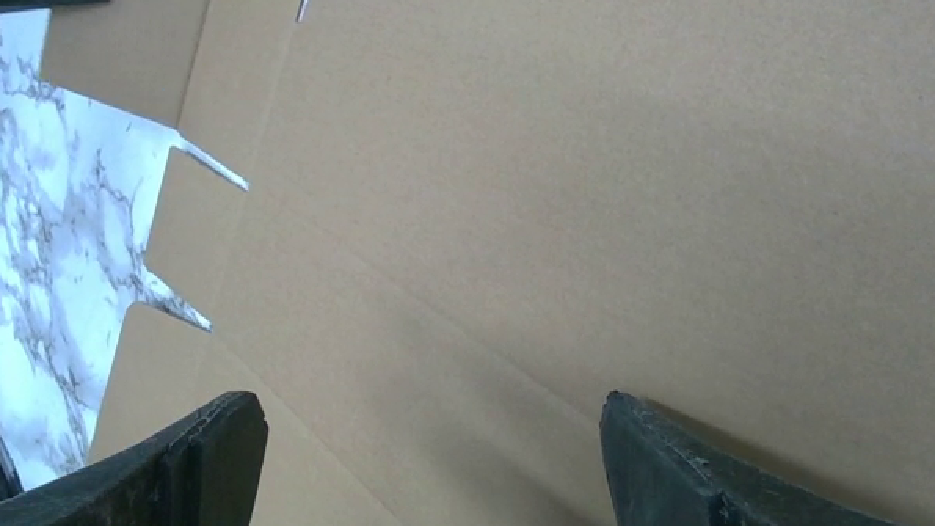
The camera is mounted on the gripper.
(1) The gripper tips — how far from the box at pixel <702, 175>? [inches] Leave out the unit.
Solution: 3.0
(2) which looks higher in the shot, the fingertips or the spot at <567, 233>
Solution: the spot at <567, 233>
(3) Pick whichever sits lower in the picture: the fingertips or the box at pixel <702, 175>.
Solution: the fingertips
